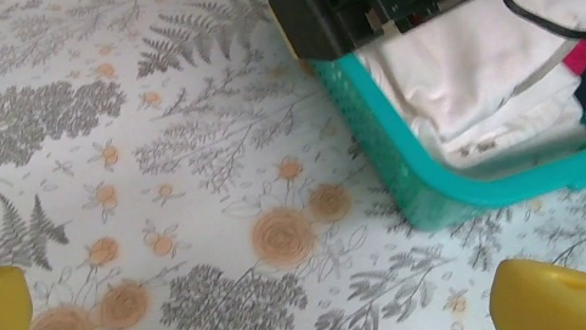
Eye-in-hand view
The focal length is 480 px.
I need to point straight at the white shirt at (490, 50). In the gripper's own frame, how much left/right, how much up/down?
The gripper should go 15.6 centimeters right and 2.8 centimeters down.

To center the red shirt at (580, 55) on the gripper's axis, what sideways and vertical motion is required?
To line the gripper up with the red shirt at (580, 55) in its own frame, it should move 23.3 centimeters right and 3.8 centimeters down.

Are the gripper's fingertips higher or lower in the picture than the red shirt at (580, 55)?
The gripper's fingertips are lower in the picture.

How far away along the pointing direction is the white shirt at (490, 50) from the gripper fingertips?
22.9 centimeters forward.

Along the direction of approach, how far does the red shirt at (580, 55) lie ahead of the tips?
Approximately 25.0 centimeters.

